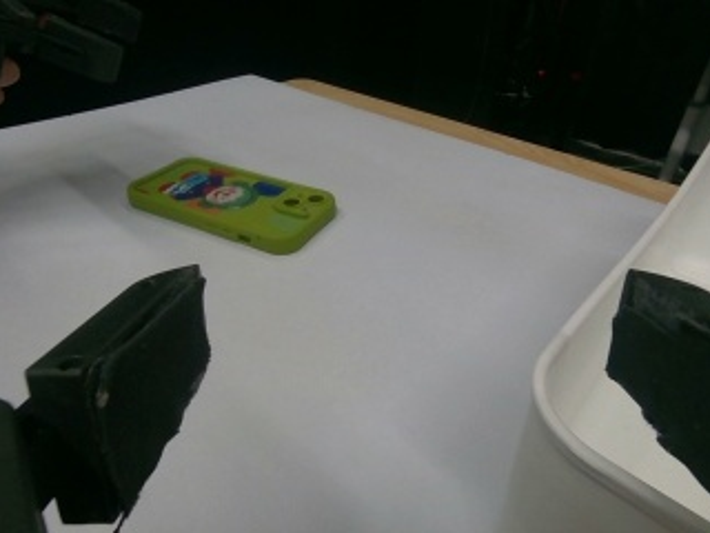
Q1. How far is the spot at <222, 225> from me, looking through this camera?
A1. about 329 millimeters

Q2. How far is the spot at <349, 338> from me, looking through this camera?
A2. about 256 millimeters

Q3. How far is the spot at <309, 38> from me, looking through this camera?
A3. about 1550 millimeters

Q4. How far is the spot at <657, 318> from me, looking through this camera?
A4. about 80 millimeters

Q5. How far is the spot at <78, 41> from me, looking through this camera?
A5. about 273 millimeters

